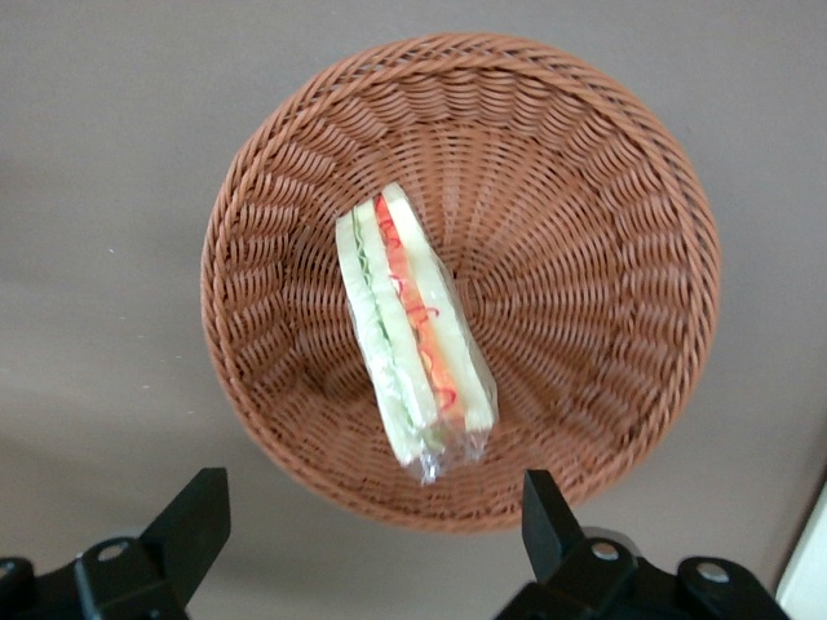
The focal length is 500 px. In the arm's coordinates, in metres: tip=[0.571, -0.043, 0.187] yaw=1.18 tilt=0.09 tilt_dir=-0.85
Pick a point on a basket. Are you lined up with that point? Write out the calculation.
Basket: pixel (595, 233)
Where the gripper would land: (395, 392)
Offset right in the picture: about 0.117 m
Offset up in the picture: about 0.065 m
Picture right, in the arm's axes = (cos(yaw), sin(yaw)) = (cos(1.18), sin(1.18)) = (0.381, 0.925)
Picture up, in the arm's axes = (-sin(yaw), cos(yaw)) = (-0.925, 0.381)
Move = offset right * picture right + offset up * picture up = 0.117 * (0.381, 0.925) + 0.065 * (-0.925, 0.381) = (-0.016, 0.133) m
New position = tip + move = (0.571, -0.043) + (-0.016, 0.133) = (0.555, 0.090) m
Distance to move = sqrt((-0.016)^2 + 0.133^2) = 0.134 m
Lined up (within 0.02 m)? 0.134 >= 0.02, so no
